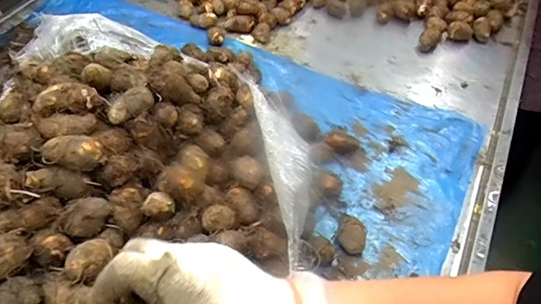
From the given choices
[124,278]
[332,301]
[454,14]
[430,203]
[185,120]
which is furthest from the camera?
[454,14]

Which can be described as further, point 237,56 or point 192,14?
point 192,14

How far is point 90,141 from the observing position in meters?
0.429

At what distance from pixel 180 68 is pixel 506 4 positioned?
2.325 ft

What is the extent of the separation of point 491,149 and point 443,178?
0.347ft

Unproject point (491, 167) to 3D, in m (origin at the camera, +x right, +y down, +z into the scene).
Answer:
(0.361, 0.025, 0.679)

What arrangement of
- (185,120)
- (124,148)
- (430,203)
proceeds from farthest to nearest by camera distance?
(430,203) → (185,120) → (124,148)

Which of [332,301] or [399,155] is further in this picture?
[399,155]

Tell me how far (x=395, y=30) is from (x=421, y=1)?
8.8 cm

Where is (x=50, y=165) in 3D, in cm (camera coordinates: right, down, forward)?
(-22.4, 1.4, 42.4)

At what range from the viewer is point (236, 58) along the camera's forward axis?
822mm

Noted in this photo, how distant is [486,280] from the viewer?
1.172 feet

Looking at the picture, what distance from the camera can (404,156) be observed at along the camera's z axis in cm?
70.8

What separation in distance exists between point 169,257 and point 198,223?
0.716 ft

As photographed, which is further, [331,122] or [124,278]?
[331,122]

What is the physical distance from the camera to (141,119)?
19.01 inches

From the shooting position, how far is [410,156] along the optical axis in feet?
2.318

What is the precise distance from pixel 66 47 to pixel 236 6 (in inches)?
17.67

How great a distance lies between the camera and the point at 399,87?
0.803 metres

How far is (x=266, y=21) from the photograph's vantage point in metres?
0.922

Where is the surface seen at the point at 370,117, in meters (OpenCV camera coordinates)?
(0.182, -0.062, 0.758)

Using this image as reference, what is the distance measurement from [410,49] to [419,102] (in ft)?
0.495

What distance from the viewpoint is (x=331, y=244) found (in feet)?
1.925
